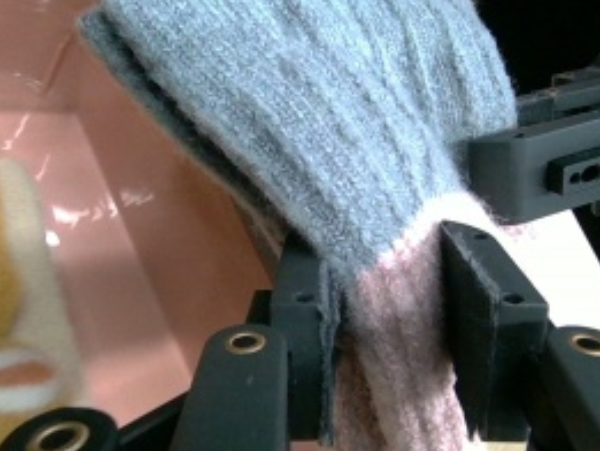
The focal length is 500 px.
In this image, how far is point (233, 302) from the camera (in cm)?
20.3

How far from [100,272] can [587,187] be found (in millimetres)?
198

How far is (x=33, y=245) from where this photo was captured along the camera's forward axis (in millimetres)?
194

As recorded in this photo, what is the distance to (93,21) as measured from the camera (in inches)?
3.46

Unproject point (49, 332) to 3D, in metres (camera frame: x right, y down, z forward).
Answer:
(-0.085, 0.037, 0.178)

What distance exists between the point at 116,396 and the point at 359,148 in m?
0.171

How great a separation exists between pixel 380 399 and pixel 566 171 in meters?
0.075

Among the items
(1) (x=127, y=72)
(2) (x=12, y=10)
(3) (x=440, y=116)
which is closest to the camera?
(1) (x=127, y=72)

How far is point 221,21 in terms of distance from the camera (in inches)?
3.61

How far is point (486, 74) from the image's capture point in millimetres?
123

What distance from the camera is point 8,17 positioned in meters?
0.215

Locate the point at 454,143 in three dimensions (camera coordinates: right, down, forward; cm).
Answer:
(3.7, -2.0, 11.8)

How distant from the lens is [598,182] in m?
0.124

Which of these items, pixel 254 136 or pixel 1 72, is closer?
pixel 254 136

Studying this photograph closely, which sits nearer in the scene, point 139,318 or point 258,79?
point 258,79

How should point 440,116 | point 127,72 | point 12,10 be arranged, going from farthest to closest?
point 12,10 → point 440,116 → point 127,72

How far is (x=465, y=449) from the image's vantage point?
0.094 meters

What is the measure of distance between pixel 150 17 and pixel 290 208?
0.039 m

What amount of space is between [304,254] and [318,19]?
49 millimetres

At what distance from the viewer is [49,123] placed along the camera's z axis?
24.7 centimetres

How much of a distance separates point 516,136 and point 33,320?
0.163m

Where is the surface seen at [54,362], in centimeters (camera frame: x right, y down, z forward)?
(-7.3, 4.1, 15.5)

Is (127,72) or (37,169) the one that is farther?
(37,169)
